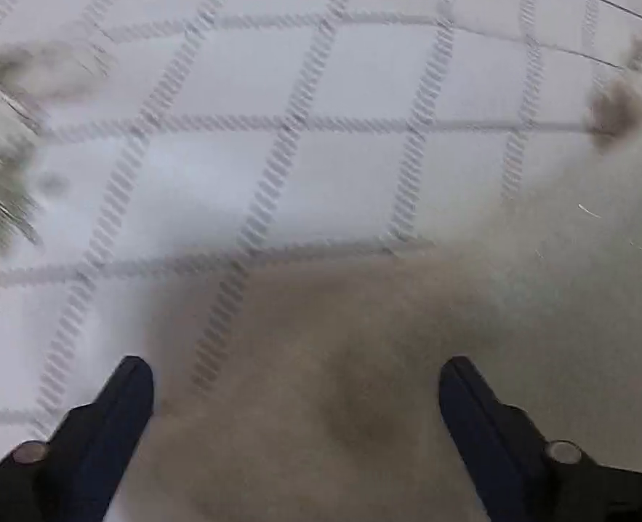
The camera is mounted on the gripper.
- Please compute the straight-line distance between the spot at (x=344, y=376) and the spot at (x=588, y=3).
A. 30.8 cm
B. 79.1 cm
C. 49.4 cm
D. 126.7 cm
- A. 30.8 cm
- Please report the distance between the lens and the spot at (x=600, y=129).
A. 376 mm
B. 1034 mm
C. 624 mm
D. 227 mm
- D. 227 mm
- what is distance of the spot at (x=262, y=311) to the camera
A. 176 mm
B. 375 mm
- A. 176 mm
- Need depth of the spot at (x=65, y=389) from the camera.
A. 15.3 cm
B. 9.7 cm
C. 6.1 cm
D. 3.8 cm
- A. 15.3 cm
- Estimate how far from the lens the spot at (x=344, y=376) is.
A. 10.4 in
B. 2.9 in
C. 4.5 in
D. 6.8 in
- D. 6.8 in
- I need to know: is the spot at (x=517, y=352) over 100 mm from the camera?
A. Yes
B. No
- A. Yes
